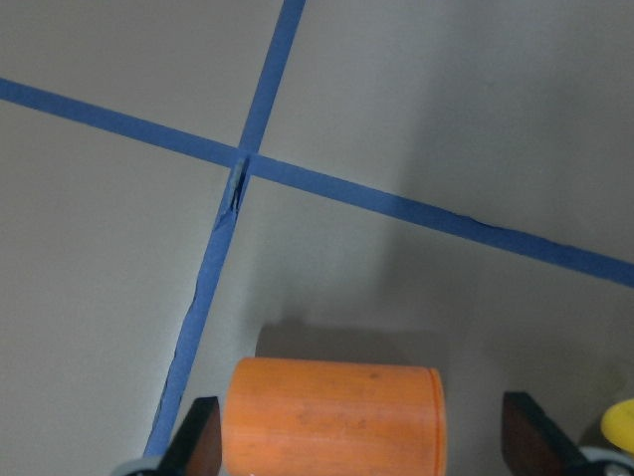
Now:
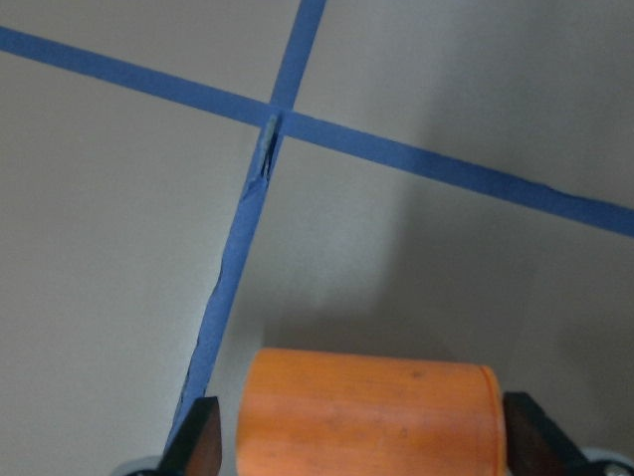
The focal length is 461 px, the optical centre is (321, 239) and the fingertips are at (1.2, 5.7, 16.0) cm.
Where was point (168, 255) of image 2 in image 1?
[149, 278]
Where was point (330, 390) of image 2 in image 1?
[301, 390]
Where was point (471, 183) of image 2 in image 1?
[407, 215]
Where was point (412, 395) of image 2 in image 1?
[370, 393]
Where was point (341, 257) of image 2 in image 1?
[300, 279]
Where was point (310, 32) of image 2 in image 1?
[272, 88]
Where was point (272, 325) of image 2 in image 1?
[240, 337]
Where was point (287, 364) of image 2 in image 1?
[265, 370]
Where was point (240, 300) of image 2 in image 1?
[212, 317]
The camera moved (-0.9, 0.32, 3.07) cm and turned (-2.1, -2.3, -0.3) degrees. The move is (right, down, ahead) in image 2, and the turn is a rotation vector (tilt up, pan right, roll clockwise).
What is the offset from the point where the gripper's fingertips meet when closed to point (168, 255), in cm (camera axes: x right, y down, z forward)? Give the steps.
Match in image 1: (149, 278)
Lens distortion: small
Without the rotation = (149, 278) rotated by (2.1, 2.3, 0.3) degrees = (170, 260)
Parallax in y = 260 − 255 = 5 px, too small to triangulate
Depth by eye ≈ 19.0 cm
Right of the camera = (x − centre x) × depth / focal length = (168 − 321) × 19.0 / 461 = -6.3 cm
Down from the camera = (y − centre y) × depth / focal length = (255 − 239) × 19.0 / 461 = 0.7 cm
From the fingertips = (right, down, depth) − fingertips = (-6.3, 0.7, 19.0) − (1.2, 5.7, 16.0) = (-7.5, -5.0, 3.0) cm
Between the fingers? no
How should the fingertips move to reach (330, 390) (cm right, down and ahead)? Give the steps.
Match in image 1: (301, 390)
Lens distortion: small
Without the rotation = (301, 390) rotated by (2.1, 2.3, 0.3) degrees = (319, 371)
Parallax in y = 371 − 390 = -19 px
Pixels from centre = 371 − 239 = 132 px
Depth = (focal length × move down − pixels from centre × move ahead) / parallax = (461 × 0.32 − 132 × 3.07) / (-19) = (147.52 − 405.24) / (-19) = -257.72 / (-19) = 13.6 cm
Right of the camera = (x − centre x) × depth / focal length = (330 − 321) × 13.6 / 461 = 0.3 cm
Down from the camera = (y − centre y) × depth / focal length = (390 − 239) × 13.6 / 461 = 4.5 cm
From the fingertips = (right, down, depth) − fingertips = (0.3, 4.5, 13.6) − (1.2, 5.7, 16.0) = (-0.9, -1.2, -2.4) cm
Between the fingers? maybe
